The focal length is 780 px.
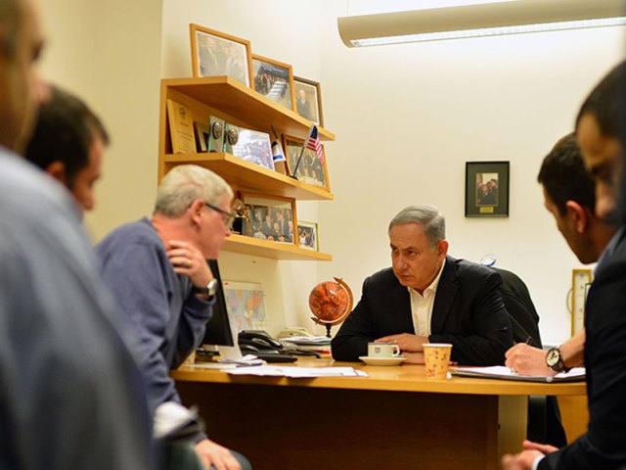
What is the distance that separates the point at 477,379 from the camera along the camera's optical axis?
2.43m

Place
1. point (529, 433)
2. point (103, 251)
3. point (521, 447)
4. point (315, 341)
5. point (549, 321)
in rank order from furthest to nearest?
point (549, 321) → point (315, 341) → point (529, 433) → point (521, 447) → point (103, 251)

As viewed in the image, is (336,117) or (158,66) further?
(336,117)

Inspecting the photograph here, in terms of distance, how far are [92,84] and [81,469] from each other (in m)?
2.94

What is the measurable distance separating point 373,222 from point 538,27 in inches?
63.7

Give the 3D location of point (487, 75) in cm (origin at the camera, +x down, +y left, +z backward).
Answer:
(-105, -115, -518)

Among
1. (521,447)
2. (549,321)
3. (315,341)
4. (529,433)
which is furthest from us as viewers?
(549,321)

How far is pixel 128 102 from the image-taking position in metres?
3.27

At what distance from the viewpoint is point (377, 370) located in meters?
2.72

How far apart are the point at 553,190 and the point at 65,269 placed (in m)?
1.32

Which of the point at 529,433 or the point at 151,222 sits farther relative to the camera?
the point at 529,433

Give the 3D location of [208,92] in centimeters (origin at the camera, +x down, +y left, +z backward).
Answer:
(-61, 45, -337)

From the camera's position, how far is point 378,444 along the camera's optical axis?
8.86ft

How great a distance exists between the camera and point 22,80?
61 cm

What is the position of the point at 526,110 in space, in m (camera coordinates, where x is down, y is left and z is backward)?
(-0.81, -1.39, -5.09)

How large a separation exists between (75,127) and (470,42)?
4.13 metres

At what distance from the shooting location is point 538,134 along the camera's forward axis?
199 inches

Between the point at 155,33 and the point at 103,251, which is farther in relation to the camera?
the point at 155,33

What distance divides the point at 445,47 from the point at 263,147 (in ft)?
6.71

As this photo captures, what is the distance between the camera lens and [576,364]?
2396mm

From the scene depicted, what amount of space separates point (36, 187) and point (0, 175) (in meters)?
0.02

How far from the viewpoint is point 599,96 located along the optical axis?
0.99 metres

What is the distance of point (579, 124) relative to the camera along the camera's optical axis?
3.64 ft
